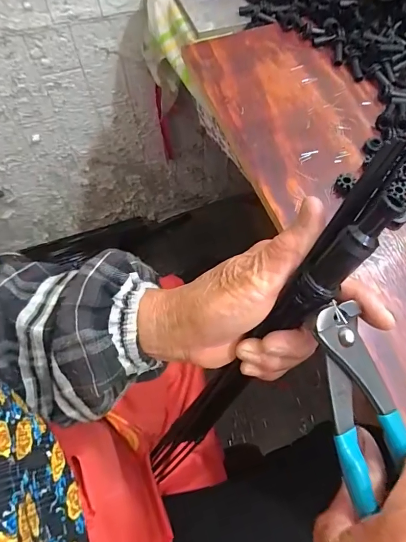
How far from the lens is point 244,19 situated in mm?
493

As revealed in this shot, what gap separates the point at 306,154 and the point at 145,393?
13.71 inches

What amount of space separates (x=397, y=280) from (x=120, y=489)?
0.303m

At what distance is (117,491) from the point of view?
34.6 centimetres

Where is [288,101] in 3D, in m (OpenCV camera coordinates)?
(0.099, -0.196, 0.414)

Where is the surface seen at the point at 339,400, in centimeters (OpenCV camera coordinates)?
(7.2, 6.7, 20.1)

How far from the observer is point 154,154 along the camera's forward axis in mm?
966

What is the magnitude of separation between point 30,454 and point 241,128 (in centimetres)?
34.0

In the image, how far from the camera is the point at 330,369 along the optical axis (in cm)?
20.2

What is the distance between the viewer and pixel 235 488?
43.7 centimetres

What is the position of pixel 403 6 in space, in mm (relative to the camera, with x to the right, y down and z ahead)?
(255, -335, 437)

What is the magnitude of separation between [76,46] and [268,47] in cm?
38.3

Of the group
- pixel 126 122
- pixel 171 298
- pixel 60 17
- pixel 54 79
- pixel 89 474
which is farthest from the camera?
pixel 126 122

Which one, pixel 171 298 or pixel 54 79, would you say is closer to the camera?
pixel 171 298

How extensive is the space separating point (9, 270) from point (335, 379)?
0.739 feet

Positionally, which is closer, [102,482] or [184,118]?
[102,482]

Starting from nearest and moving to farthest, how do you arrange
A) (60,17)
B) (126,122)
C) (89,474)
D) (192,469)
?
(89,474) < (192,469) < (60,17) < (126,122)

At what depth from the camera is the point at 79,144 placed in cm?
85.4

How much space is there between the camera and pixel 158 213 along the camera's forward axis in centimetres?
124.9

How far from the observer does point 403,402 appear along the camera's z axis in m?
0.281

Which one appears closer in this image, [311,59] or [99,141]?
[311,59]

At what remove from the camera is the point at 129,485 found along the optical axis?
0.367 m

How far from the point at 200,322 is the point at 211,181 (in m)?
1.007
